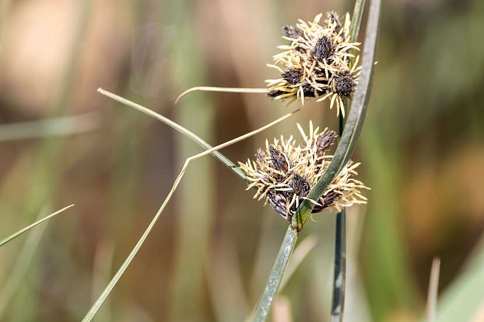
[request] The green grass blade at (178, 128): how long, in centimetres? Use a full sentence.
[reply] The physical length of the green grass blade at (178, 128) comes to roughly 2.7 cm.
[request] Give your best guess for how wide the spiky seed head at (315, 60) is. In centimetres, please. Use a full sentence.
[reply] Width-wise, the spiky seed head at (315, 60) comes in at 1.6 cm.
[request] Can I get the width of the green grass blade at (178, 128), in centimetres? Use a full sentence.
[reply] A gripper closing on the green grass blade at (178, 128) needs an opening of about 0.1 cm.
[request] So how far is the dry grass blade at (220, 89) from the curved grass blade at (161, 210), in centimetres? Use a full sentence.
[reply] A straight line from the dry grass blade at (220, 89) to the curved grass blade at (161, 210) would be 2.5 cm long.
